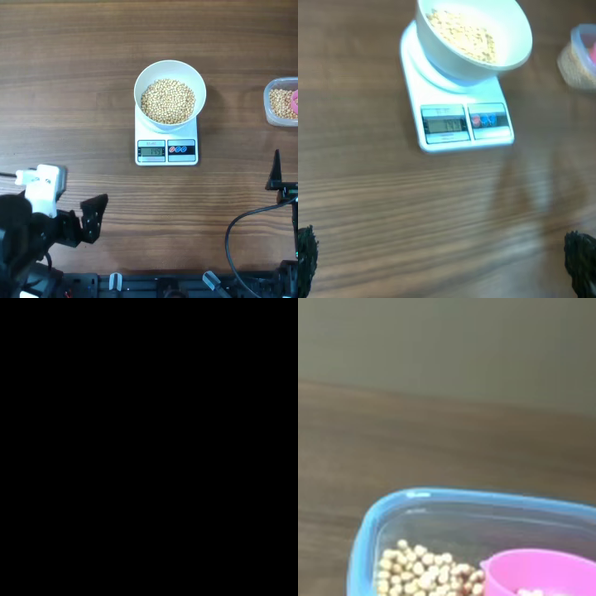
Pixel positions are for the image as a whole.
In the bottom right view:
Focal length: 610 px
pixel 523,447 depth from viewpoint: 0.573 m
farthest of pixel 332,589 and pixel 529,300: pixel 529,300
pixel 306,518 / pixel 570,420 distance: 0.325 m
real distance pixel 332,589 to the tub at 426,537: 0.070 m
